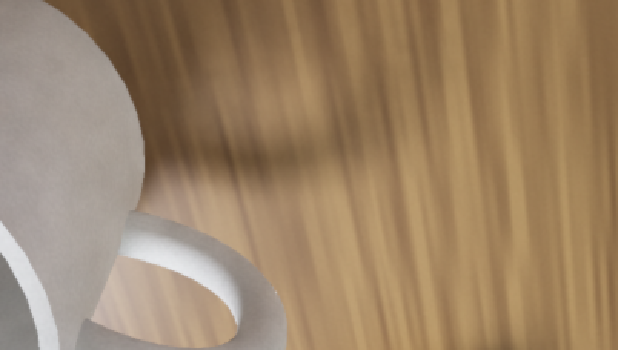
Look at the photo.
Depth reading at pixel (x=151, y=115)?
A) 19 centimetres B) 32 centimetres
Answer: A)
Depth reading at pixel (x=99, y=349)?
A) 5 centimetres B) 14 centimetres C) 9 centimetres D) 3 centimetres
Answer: B)
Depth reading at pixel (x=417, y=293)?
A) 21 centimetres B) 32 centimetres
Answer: A)
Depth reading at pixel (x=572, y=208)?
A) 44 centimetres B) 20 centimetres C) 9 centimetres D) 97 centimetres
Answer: B)
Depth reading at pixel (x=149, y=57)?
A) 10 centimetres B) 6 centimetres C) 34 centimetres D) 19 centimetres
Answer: D)
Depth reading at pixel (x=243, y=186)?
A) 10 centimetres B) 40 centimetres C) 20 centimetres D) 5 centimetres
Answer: C)
